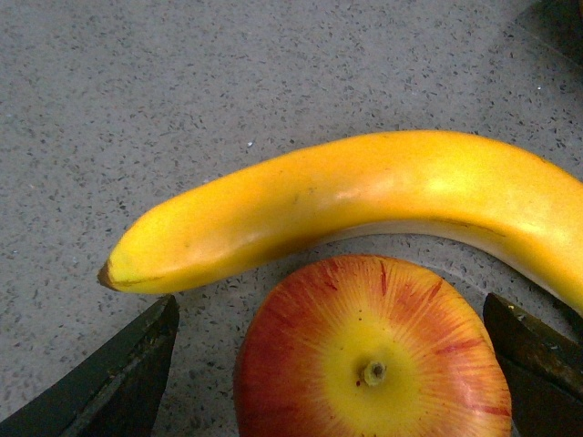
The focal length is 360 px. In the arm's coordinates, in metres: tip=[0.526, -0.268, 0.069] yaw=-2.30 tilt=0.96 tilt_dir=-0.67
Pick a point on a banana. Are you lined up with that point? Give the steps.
Banana: pixel (475, 190)
Spot straight below the gripper: (322, 300)
Gap right in the picture: about 0.049 m
Gap up in the picture: about 0.034 m
Picture right, in the arm's axes = (cos(yaw), sin(yaw)) = (cos(-2.30), sin(-2.30)) = (-0.666, -0.746)
Picture up, in the arm's axes = (-sin(yaw), cos(yaw)) = (0.746, -0.666)
Move = gap right * picture right + gap up * picture up = 0.049 * (-0.666, -0.746) + 0.034 * (0.746, -0.666) = (-0.007, -0.059) m
New position = tip + move = (0.526, -0.268) + (-0.007, -0.059) = (0.519, -0.327) m
Length of the move = sqrt((-0.007)^2 + (-0.059)^2) = 0.059 m
Lined up (within 0.02 m)? 0.059 >= 0.02, so no
